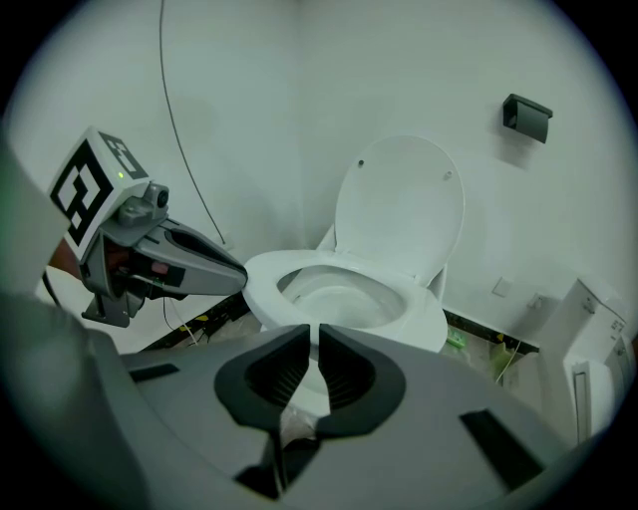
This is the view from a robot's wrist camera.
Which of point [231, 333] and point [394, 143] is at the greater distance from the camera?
Point [231, 333] sits farther back.
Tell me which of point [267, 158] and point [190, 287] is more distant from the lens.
Point [267, 158] sits farther back.
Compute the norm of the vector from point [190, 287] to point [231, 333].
78.7 cm or so.
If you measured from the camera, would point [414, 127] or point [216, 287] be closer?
Closer: point [216, 287]
